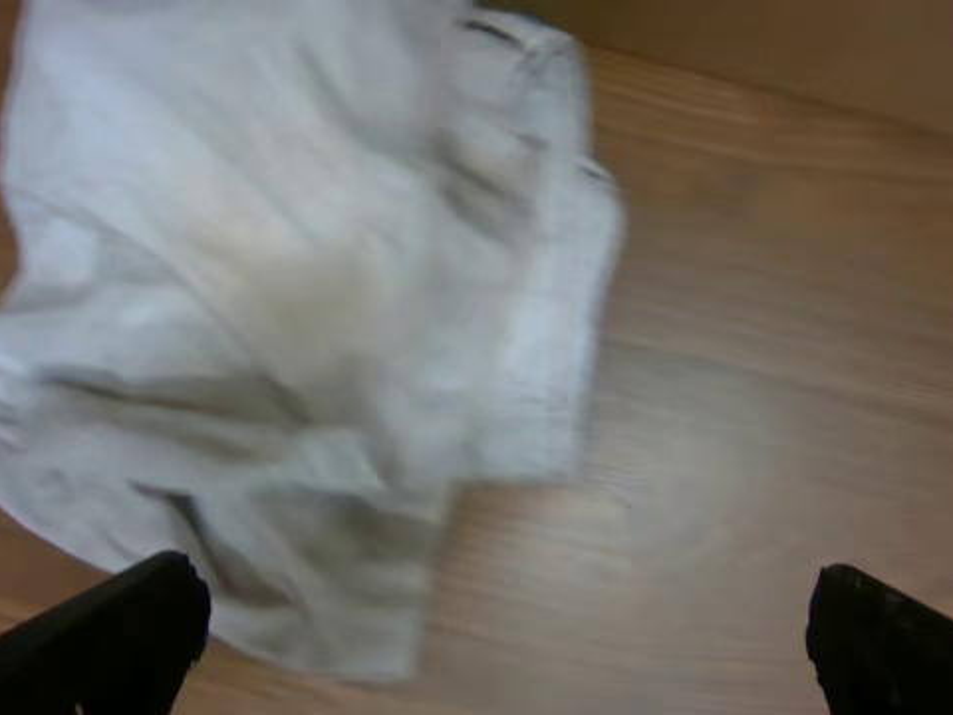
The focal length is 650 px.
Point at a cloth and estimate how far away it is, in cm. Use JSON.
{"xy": [280, 346], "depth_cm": 26.6}
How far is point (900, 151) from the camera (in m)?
0.380
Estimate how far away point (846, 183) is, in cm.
37.7
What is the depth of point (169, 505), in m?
0.269
